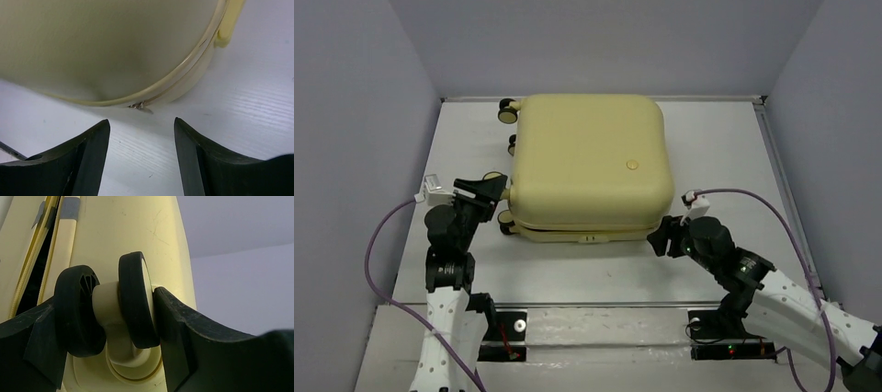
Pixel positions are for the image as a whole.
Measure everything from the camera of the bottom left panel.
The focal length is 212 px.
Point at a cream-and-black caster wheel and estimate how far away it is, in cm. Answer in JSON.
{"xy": [131, 296], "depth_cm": 11.0}
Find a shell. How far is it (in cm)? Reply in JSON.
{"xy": [121, 198], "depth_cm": 21.9}
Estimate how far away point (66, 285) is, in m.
0.114
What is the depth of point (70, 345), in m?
0.111
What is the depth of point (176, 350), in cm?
8.1
